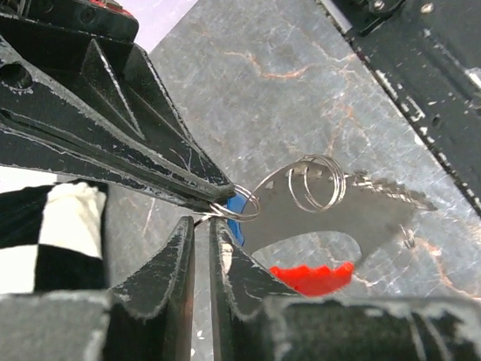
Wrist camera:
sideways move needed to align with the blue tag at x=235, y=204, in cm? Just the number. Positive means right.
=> 1.3
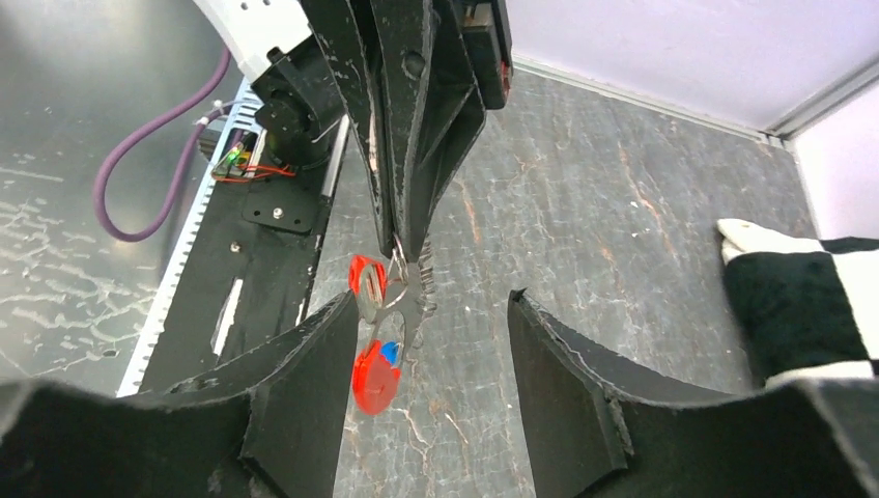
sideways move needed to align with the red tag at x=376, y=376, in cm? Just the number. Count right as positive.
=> -2.6
